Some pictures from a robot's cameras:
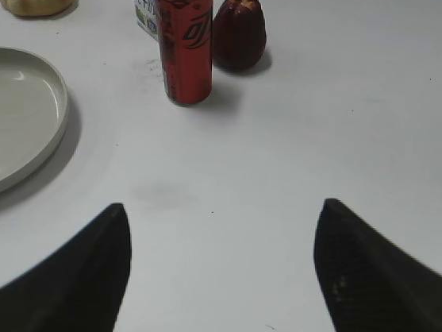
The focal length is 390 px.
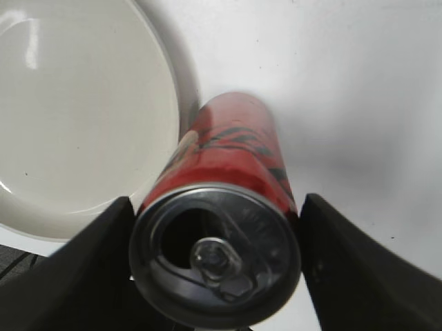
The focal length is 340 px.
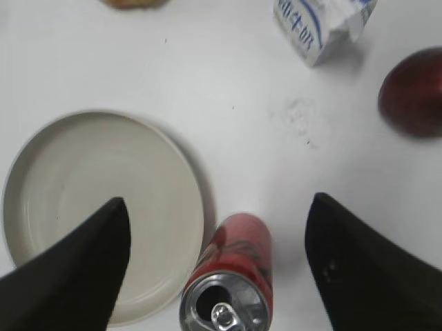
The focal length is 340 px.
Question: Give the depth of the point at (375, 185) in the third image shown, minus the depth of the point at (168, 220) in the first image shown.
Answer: -48 mm

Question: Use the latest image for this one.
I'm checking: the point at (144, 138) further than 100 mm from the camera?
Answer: Yes

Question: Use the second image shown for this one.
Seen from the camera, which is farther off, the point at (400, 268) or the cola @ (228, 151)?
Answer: The cola @ (228, 151)

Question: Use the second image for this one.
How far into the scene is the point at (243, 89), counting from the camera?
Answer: 232 mm

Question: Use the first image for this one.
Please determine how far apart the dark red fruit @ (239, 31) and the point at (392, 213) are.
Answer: 251 mm

